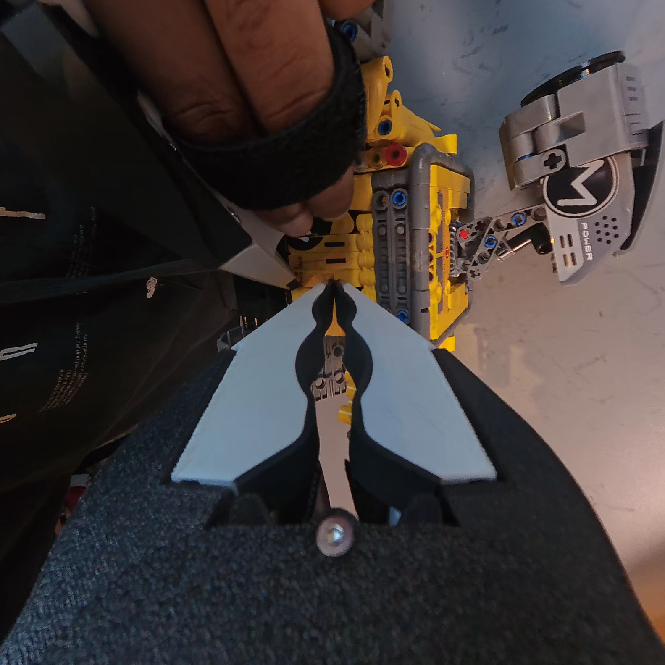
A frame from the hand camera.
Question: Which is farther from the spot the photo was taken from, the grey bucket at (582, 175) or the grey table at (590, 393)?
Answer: grey table

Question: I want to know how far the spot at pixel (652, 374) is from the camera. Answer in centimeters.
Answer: 17.2

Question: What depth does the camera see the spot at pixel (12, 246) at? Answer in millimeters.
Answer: 175

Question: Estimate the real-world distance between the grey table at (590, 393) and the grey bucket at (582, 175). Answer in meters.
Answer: 0.137

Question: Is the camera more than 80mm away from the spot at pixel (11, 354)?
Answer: Yes

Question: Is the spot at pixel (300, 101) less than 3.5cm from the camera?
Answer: No

